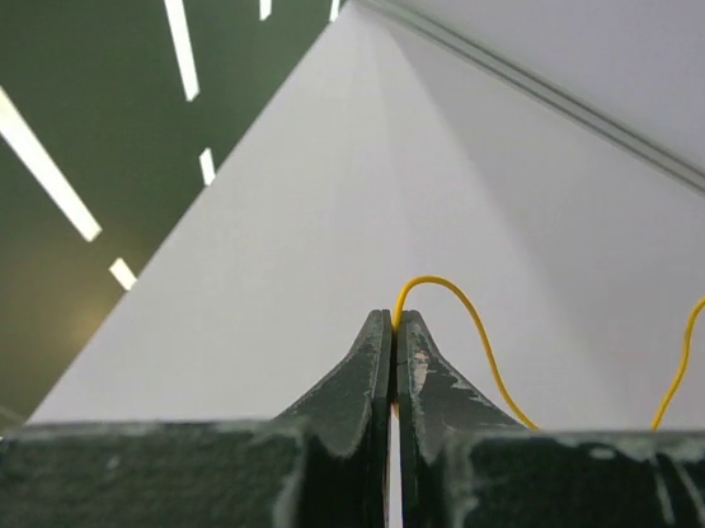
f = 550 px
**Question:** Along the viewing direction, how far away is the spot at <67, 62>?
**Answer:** 2.53 meters.

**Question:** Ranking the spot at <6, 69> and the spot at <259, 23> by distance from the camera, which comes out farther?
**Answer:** The spot at <259, 23>.

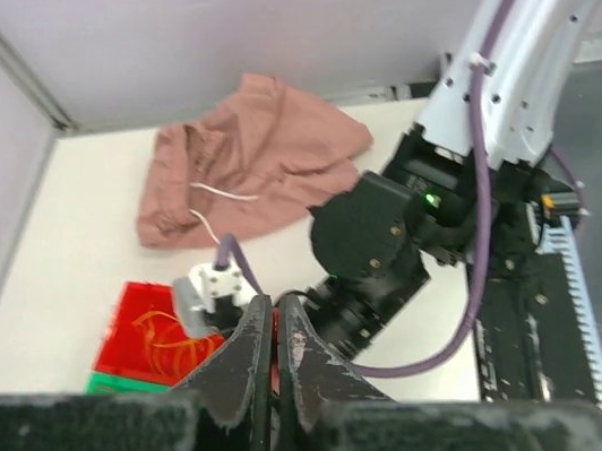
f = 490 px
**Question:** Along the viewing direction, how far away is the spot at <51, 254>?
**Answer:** 0.77 meters.

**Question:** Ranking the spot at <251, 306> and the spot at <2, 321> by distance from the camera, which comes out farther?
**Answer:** The spot at <2, 321>.

